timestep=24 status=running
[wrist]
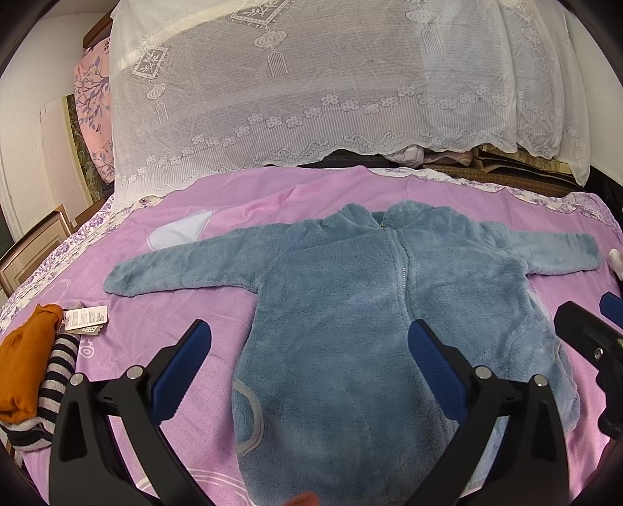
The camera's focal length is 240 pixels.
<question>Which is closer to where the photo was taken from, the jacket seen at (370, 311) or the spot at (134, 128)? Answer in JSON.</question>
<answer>{"value": "jacket seen at (370, 311)"}</answer>
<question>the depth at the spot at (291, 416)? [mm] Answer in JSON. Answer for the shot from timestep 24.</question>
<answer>{"value_mm": 155}</answer>
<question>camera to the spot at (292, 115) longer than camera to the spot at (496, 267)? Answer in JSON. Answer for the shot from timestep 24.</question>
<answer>{"value": true}</answer>
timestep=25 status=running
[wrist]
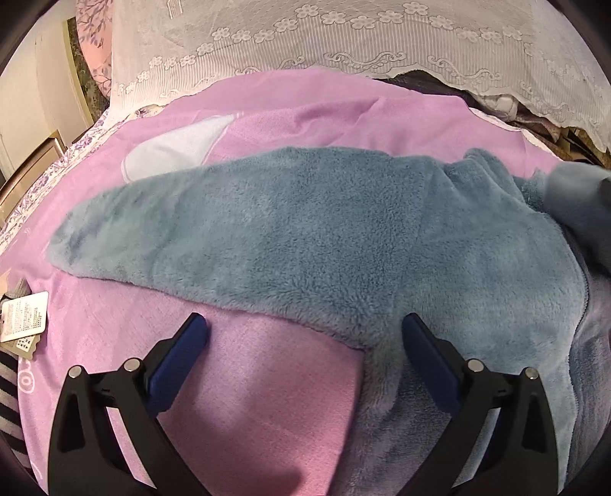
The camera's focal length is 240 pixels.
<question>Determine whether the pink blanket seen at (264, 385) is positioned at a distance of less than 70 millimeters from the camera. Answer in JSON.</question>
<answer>{"value": false}</answer>
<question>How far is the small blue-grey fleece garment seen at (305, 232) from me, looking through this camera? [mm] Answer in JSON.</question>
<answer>{"value_mm": 115}</answer>
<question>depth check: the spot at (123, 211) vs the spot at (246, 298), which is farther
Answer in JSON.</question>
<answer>{"value": "spot at (123, 211)"}</answer>
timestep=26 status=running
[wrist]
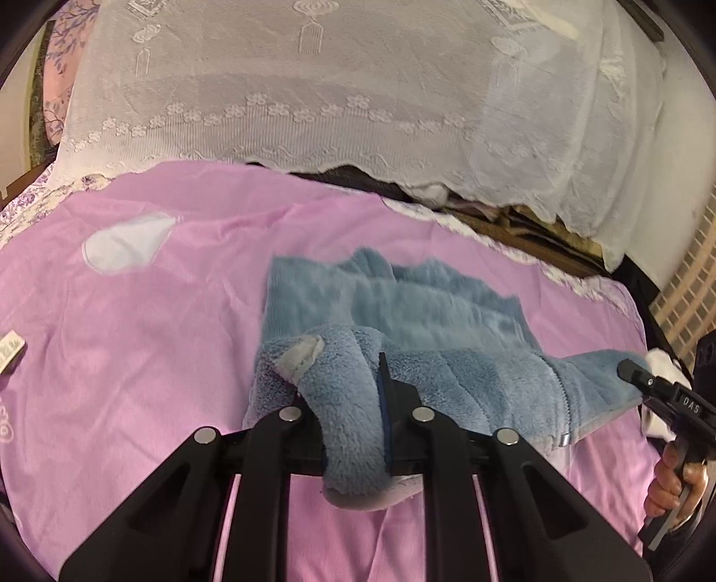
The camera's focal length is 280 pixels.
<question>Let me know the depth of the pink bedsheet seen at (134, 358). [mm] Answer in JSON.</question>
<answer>{"value_mm": 178}</answer>
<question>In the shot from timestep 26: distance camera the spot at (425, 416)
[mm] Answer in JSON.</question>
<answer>{"value_mm": 79}</answer>
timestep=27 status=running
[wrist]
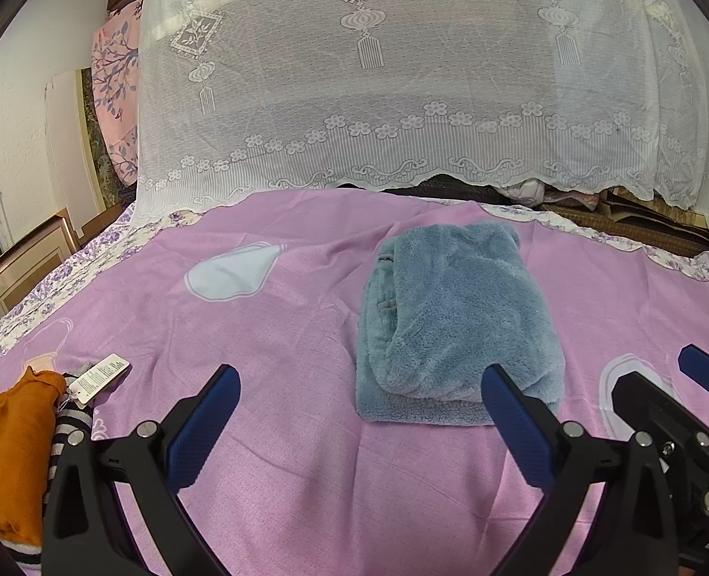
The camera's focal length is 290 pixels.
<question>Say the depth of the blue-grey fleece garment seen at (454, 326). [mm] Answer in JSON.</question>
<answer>{"value_mm": 216}</answer>
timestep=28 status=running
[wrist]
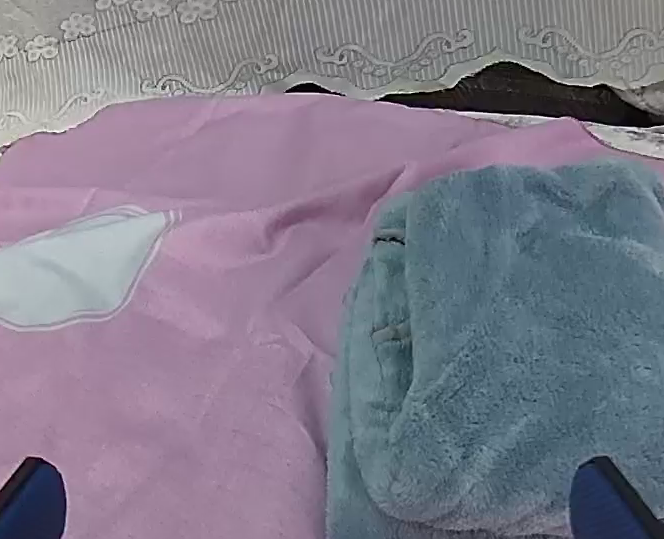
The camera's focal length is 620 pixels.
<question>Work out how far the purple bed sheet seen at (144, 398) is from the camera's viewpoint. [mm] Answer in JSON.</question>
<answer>{"value_mm": 303}</answer>
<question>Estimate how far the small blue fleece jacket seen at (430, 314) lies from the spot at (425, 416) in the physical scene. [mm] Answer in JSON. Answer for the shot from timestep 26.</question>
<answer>{"value_mm": 216}</answer>
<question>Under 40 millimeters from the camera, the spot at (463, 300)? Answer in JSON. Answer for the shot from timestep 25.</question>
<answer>{"value": false}</answer>
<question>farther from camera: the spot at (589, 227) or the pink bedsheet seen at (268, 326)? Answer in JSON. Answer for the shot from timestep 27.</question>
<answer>{"value": "spot at (589, 227)"}</answer>
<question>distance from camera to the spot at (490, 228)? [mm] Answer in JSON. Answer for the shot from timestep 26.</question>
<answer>{"value_mm": 634}</answer>
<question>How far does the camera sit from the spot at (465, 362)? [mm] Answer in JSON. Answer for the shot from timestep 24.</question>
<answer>{"value_mm": 69}</answer>
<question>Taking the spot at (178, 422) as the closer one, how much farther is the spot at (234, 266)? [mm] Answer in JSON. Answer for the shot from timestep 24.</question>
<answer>{"value_mm": 152}</answer>
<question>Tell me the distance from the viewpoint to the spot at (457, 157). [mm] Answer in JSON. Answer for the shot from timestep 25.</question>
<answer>{"value_mm": 208}</answer>
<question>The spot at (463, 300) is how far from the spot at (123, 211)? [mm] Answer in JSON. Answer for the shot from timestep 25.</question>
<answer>{"value_mm": 243}</answer>
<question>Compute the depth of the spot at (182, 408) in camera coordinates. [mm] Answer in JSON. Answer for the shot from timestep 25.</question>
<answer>{"value_mm": 75}</answer>
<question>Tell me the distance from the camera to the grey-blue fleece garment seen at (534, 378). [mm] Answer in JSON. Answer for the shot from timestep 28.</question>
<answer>{"value_mm": 215}</answer>
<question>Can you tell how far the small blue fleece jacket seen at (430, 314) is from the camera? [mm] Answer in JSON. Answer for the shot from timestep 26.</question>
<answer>{"value_mm": 287}</answer>
